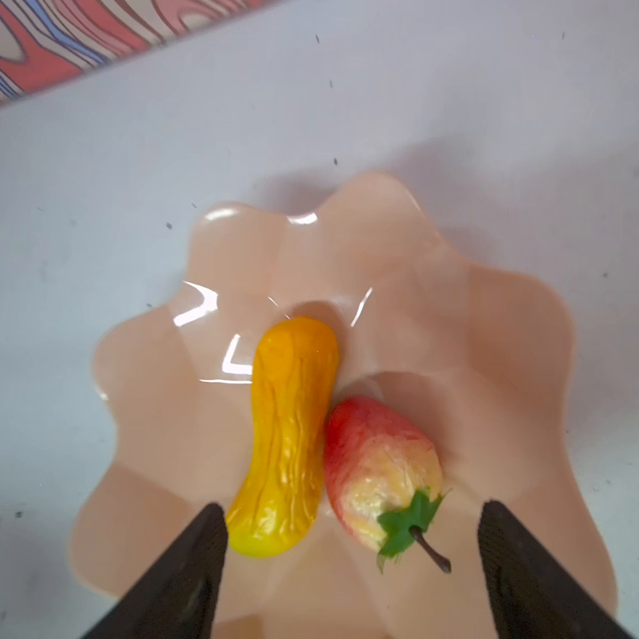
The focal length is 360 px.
### If a finger tracing straight across the picture must touch the yellow-orange gourd-shaped fruit at (269, 517) before the strawberry at (383, 471), does it start from the left or right?
Left

### On a slide of this picture viewed from its printed side, which way from the strawberry at (383, 471) is the yellow-orange gourd-shaped fruit at (269, 517), right or left?
Left

